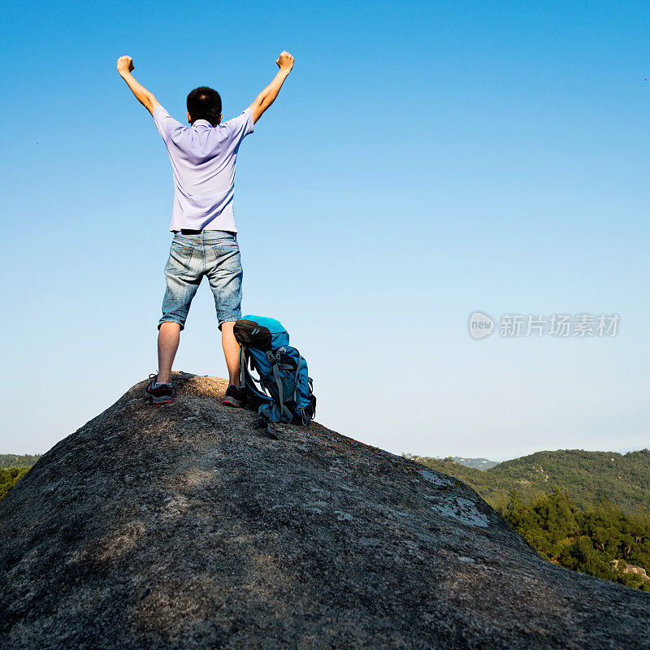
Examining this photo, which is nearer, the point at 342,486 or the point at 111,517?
the point at 111,517

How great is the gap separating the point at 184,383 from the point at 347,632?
424cm

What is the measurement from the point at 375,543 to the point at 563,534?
1226 centimetres

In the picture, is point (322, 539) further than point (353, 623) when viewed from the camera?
Yes

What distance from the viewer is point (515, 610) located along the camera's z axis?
2.58m

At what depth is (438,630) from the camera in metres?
2.41

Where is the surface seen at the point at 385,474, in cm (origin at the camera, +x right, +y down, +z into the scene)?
(60, 149, 508)

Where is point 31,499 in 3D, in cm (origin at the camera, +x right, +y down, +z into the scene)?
(-243, 144, 421)

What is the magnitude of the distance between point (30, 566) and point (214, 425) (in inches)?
75.9

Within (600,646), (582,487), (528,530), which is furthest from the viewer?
(582,487)

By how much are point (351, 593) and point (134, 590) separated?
3.78ft

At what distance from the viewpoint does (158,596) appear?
263 cm

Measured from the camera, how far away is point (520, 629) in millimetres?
2430

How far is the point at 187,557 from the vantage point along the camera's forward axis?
289 centimetres

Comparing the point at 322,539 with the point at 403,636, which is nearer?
the point at 403,636

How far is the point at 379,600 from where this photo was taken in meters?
2.60

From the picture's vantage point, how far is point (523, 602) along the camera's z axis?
2652 millimetres

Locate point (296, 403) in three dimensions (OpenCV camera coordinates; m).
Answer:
(-0.32, 0.88, 5.72)

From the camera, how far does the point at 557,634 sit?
2.39 metres

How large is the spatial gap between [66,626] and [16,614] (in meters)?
0.38

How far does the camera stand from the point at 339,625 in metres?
2.41

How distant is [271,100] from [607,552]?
42.2 feet

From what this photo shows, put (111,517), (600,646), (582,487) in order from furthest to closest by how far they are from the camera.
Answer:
(582,487), (111,517), (600,646)
